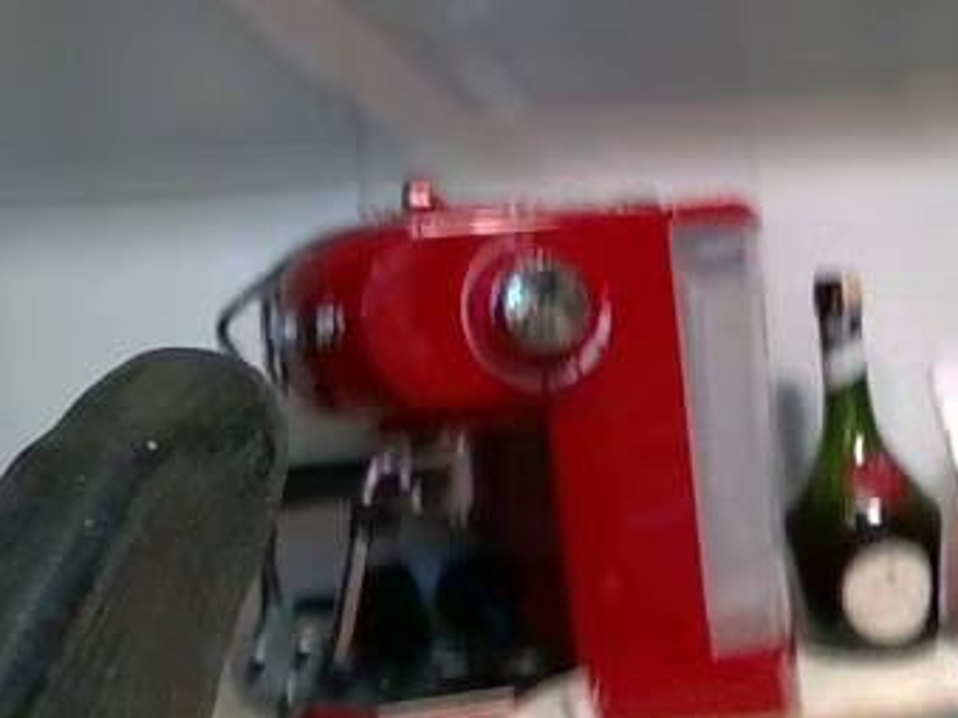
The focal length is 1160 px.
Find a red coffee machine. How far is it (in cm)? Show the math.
Location: (572, 354)
Opposite edges: (365, 484), (770, 448)
Size in the image = sqrt((770 - 365)^2 + (484 - 448)^2) = 407 px
True size: about 21.0 cm
Distance = focal length * true size / size in the image = 1160 * 21.0 / 407 = 59.9 cm
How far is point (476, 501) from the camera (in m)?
0.636
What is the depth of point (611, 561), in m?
0.570
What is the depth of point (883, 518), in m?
0.721
